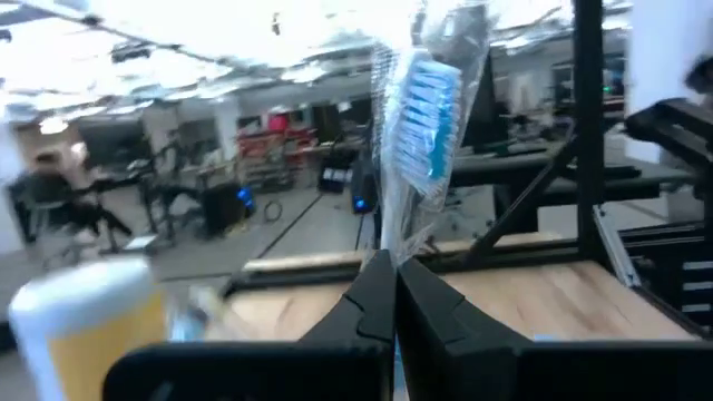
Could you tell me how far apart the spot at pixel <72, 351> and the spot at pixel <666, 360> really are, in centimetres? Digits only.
38.7
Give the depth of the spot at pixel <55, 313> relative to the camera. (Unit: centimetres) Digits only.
28.7
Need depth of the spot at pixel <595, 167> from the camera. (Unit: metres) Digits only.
0.633
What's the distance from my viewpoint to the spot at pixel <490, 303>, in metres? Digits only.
0.627
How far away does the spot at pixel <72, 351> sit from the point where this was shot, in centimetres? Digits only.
29.4
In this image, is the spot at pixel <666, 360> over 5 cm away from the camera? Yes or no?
No
